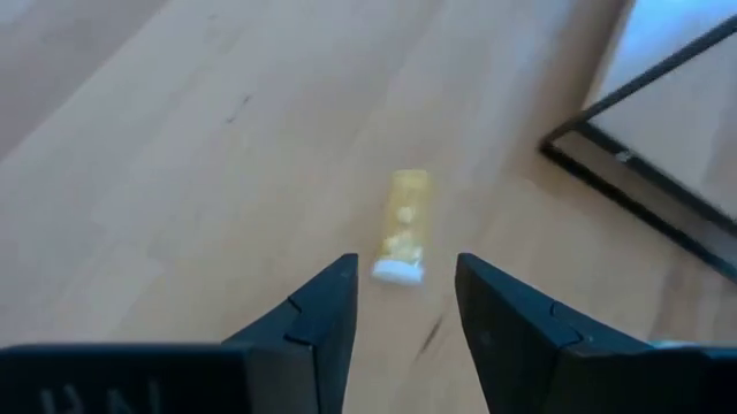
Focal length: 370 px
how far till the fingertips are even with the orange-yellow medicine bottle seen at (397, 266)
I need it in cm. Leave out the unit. 9.2
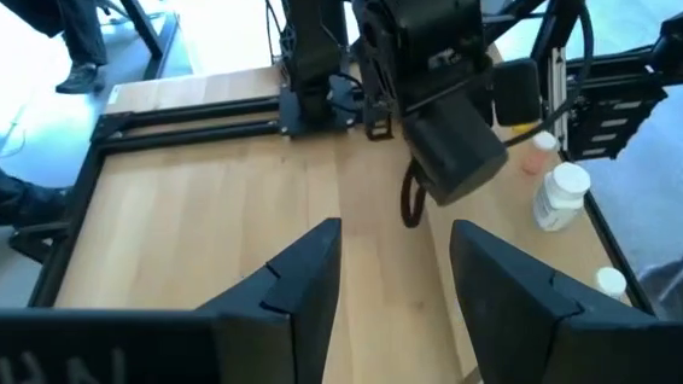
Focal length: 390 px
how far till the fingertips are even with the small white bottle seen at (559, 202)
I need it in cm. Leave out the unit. 29.4
